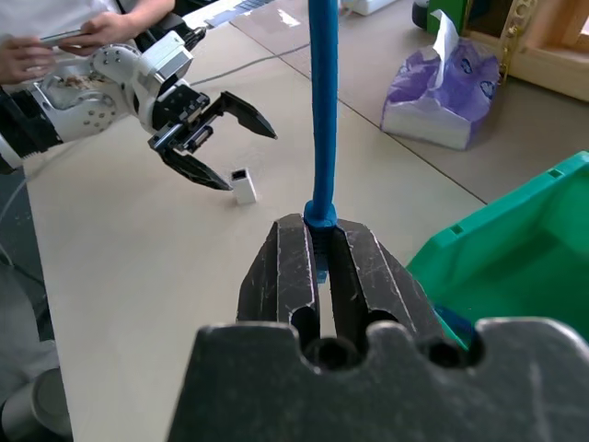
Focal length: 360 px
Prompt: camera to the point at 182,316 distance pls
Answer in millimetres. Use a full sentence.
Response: In camera coordinates, the point at 182,316 has a depth of 312mm.

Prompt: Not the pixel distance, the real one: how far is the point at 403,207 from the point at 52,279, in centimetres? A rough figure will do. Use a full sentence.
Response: The segment joining the point at 403,207 and the point at 52,279 has a length of 35cm.

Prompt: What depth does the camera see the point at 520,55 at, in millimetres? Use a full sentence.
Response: The point at 520,55 appears at a camera distance of 417mm.

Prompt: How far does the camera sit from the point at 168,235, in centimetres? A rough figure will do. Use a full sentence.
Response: The distance from the camera to the point at 168,235 is 37cm.

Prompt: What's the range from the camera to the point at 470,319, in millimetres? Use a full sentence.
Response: The point at 470,319 has a depth from the camera of 273mm.

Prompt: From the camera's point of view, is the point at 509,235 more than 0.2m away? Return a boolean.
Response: true

